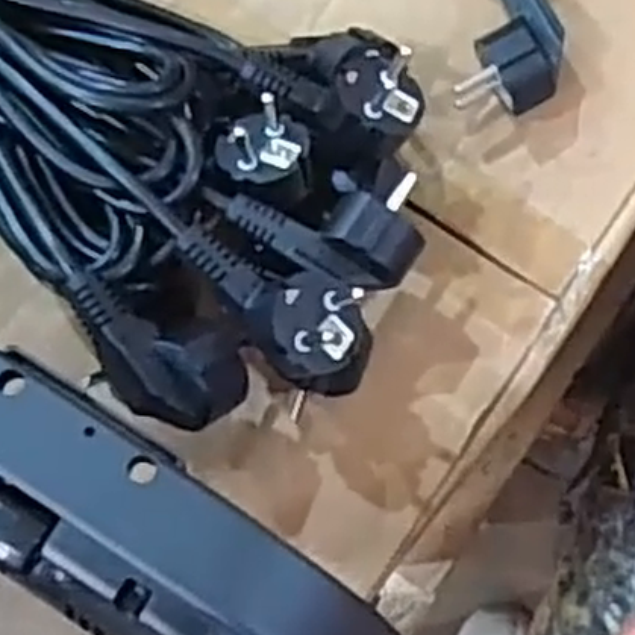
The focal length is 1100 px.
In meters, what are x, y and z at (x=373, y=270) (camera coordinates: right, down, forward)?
(0.021, -0.018, 0.408)

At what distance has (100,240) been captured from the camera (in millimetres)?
429

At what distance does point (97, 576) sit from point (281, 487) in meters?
0.116

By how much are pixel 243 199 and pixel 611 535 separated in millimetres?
246

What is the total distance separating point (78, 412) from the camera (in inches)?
14.36

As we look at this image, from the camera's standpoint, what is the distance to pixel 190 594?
1.172 feet

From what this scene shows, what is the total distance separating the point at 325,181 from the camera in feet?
1.474

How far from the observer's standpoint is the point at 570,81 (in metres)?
0.462

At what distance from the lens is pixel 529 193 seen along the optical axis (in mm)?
463

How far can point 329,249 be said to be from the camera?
0.412m

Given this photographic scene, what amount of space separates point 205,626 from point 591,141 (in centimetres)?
24.4

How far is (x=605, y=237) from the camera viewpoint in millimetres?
454

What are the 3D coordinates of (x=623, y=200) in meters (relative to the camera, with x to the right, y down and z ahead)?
(0.129, -0.049, 0.453)

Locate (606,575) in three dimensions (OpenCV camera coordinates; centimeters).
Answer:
(13.4, 11.7, 52.1)

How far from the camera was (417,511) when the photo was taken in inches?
17.73
